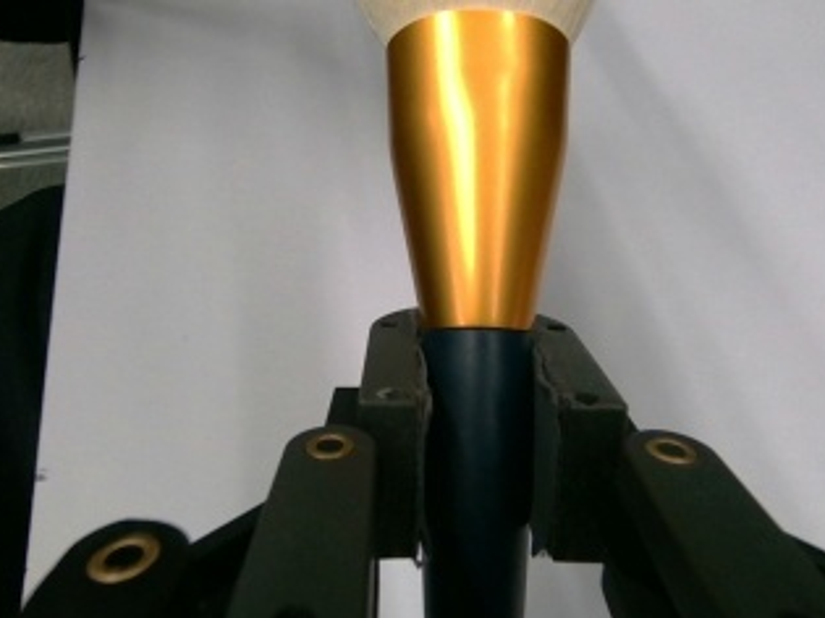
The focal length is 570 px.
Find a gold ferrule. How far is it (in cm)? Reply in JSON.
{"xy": [477, 61], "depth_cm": 7.6}
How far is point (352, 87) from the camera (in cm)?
26.4
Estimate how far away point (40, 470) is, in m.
0.17
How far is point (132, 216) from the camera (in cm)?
22.4
